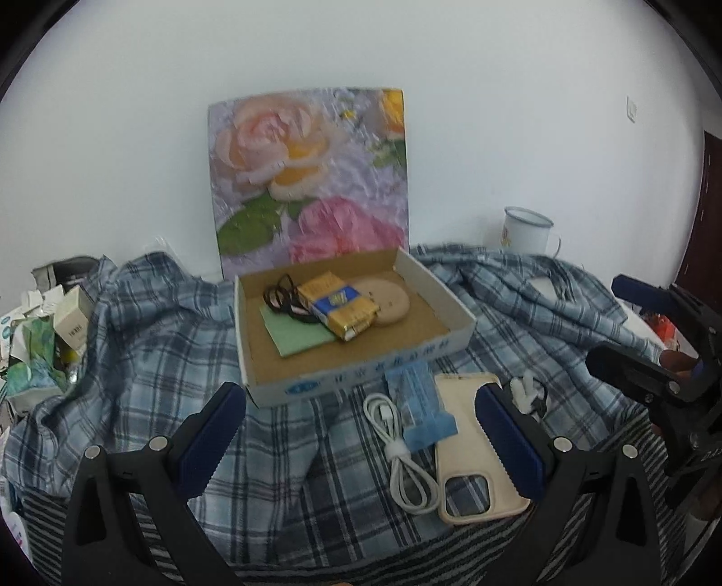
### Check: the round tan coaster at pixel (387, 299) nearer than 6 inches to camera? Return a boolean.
False

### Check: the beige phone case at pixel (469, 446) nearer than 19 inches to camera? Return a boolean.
True

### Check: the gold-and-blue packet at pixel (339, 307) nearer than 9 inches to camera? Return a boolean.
False

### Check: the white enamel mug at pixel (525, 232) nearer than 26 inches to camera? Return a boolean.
True

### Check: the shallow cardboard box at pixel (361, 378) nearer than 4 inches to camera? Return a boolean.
False

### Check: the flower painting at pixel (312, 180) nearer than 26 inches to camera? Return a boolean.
True

